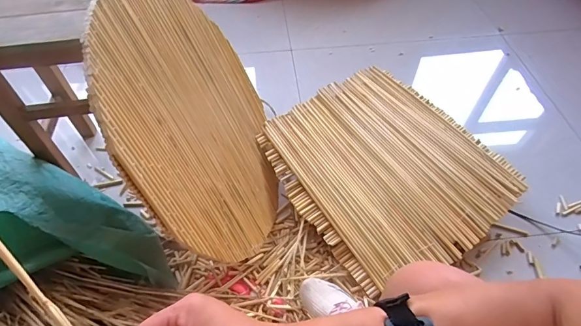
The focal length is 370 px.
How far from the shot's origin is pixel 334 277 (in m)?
0.838

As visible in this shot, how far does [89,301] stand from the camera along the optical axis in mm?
718

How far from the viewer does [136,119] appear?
56.3cm

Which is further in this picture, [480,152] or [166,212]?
[480,152]

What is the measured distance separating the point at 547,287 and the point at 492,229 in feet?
2.359

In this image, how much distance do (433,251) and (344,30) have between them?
97.4 centimetres

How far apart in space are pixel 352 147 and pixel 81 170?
0.774m

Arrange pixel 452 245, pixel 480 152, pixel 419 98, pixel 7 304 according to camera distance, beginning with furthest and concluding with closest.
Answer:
pixel 419 98 → pixel 480 152 → pixel 452 245 → pixel 7 304

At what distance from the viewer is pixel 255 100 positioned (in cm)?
101.1

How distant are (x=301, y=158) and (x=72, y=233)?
52.9 centimetres

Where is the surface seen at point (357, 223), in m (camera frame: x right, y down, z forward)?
(0.157, 0.142, 0.868)

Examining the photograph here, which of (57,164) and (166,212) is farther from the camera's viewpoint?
(57,164)

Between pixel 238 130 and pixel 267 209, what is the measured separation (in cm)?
20.3

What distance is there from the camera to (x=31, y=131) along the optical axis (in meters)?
0.798

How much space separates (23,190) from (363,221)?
74.4 cm

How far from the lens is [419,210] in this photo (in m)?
0.882

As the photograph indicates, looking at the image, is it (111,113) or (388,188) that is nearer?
(111,113)

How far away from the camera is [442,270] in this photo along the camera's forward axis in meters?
0.378

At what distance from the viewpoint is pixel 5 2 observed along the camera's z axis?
28.67 inches

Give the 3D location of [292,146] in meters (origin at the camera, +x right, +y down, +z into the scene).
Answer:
(0.006, -0.043, 0.946)

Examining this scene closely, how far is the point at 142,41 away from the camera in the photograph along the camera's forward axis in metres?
0.640

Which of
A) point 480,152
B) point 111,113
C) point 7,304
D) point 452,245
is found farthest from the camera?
point 480,152

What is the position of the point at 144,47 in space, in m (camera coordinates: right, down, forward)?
(-0.253, -0.201, 0.642)
